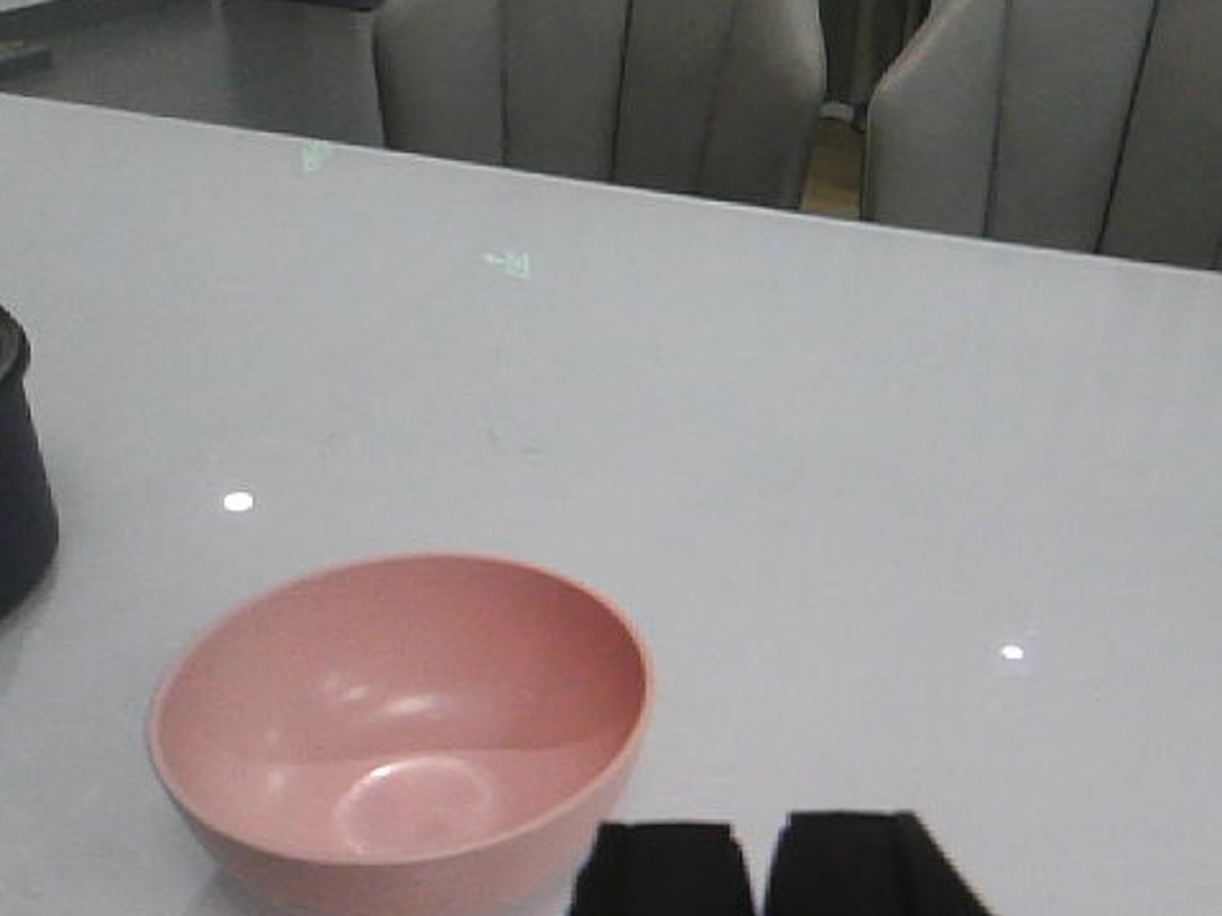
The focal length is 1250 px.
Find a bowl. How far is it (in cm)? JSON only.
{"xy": [394, 741], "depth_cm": 39.9}
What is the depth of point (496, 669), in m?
0.409
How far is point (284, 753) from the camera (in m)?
0.377
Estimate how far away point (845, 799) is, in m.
0.410
